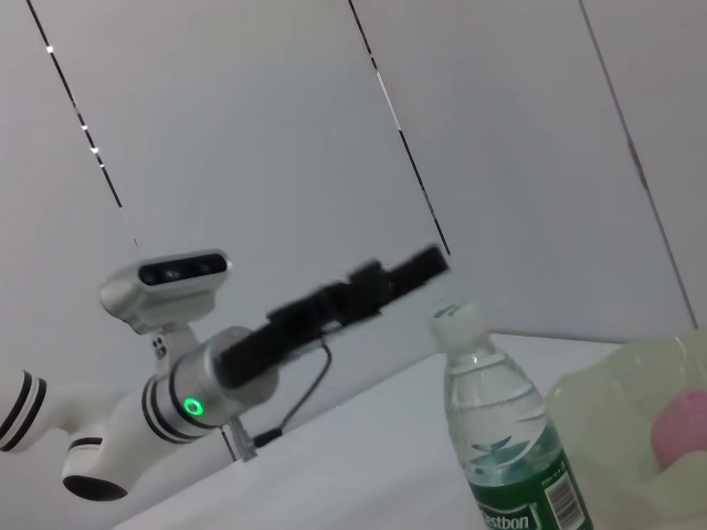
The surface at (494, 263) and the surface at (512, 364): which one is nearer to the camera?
the surface at (512, 364)

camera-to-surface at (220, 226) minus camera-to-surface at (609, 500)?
0.431 m

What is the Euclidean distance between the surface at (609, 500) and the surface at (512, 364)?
0.151 m

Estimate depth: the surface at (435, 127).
0.906 m

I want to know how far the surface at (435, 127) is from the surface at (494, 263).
0.202 m

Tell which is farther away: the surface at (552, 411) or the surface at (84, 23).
the surface at (84, 23)

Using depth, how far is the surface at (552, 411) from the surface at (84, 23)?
0.712 m

